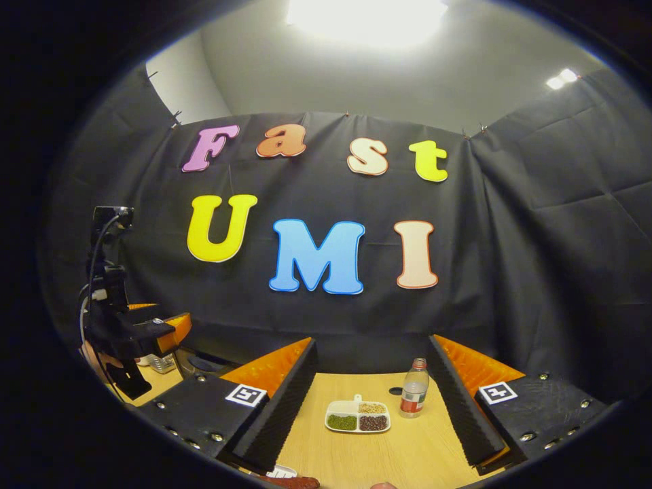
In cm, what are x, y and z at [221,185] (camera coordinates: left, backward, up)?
(47.3, -85.3, 28.5)

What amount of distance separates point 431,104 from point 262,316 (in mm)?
2398

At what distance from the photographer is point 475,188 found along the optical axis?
82.7 centimetres

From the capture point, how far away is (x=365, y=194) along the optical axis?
2.755 feet

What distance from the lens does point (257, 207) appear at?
0.824m

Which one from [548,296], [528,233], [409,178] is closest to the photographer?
[548,296]

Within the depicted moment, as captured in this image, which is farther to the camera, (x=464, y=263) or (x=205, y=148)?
(x=205, y=148)

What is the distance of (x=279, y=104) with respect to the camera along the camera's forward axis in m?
1.916

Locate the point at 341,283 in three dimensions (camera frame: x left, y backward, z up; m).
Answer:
(-0.052, -0.739, -0.152)

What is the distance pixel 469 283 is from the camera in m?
0.707

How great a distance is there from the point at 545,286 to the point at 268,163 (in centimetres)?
128.0

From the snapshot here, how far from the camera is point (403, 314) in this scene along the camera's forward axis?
702 mm

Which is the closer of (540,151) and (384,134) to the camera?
(540,151)

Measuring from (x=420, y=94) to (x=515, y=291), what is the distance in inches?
83.16

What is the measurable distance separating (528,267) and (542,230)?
178 millimetres

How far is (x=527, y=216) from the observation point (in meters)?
0.591

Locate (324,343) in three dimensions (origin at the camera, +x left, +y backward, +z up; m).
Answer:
(0.020, -0.685, -0.385)

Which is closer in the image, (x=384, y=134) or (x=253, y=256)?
(x=253, y=256)

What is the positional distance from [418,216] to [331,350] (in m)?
0.662

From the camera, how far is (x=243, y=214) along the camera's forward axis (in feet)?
2.672

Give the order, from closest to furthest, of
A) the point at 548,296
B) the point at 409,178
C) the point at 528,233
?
the point at 548,296
the point at 528,233
the point at 409,178

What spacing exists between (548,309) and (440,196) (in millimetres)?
722

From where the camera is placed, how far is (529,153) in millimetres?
574
